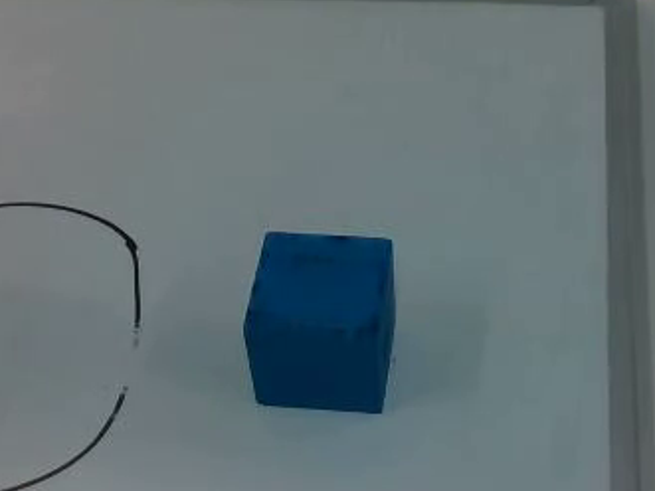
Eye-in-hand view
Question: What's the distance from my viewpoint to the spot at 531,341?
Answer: 48.6cm.

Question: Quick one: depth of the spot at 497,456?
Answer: 44.8cm.

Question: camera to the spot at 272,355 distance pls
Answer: 45.1cm.

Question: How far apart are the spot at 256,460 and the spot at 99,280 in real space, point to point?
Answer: 12.2cm.

